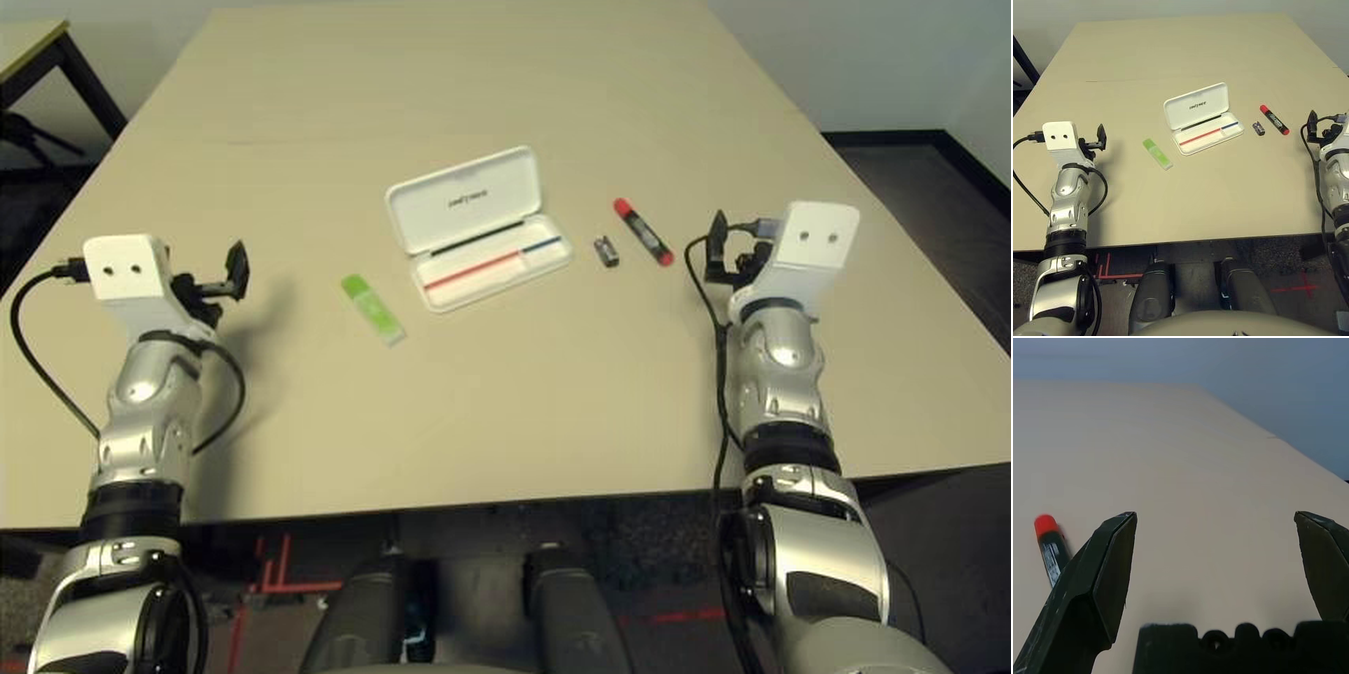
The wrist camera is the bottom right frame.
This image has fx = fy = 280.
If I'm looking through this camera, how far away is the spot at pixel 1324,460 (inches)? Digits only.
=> 47
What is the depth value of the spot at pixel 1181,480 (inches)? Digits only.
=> 14
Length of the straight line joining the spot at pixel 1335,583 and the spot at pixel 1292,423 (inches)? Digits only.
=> 44
